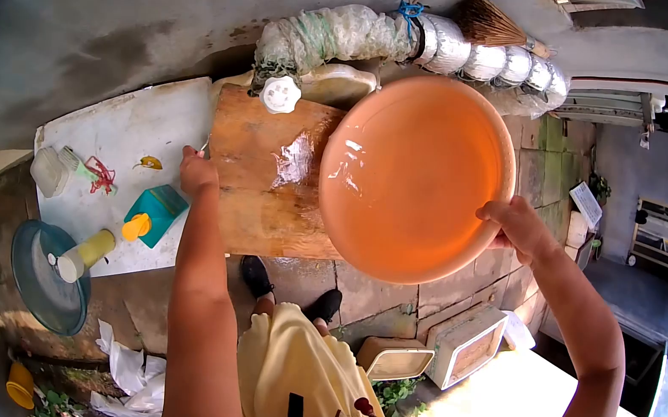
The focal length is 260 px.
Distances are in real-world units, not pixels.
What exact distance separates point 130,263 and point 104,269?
99 millimetres

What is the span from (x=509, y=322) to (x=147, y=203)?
244.6cm

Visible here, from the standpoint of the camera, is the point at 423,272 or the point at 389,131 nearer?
the point at 423,272

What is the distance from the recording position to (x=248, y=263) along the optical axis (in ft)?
3.297

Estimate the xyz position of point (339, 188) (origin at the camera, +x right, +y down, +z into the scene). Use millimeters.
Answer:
(12, -41, 535)

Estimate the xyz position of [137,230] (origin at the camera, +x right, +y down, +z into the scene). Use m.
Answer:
(-0.278, 0.030, 0.293)

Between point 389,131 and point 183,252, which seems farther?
point 389,131

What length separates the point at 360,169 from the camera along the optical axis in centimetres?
54.7

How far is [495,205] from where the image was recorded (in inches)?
11.31

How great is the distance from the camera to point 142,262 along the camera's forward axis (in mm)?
523

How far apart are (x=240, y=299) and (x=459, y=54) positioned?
1105 millimetres

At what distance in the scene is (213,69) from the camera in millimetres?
504

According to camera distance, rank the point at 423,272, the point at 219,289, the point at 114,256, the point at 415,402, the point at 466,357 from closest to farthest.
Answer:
the point at 219,289, the point at 423,272, the point at 114,256, the point at 415,402, the point at 466,357

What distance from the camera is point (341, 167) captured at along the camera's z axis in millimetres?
545

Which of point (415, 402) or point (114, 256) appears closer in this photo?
point (114, 256)

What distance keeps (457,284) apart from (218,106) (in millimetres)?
1643

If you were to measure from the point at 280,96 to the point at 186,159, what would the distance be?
10.74 inches

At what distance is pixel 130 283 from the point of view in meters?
0.834

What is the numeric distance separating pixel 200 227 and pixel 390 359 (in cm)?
149.8

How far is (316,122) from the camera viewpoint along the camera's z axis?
546mm

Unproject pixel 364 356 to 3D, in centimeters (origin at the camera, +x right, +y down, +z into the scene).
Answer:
(15.5, 74.6, 116.1)

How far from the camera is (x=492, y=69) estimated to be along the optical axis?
31.9 cm

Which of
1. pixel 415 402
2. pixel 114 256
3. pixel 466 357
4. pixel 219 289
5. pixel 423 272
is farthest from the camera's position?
pixel 466 357
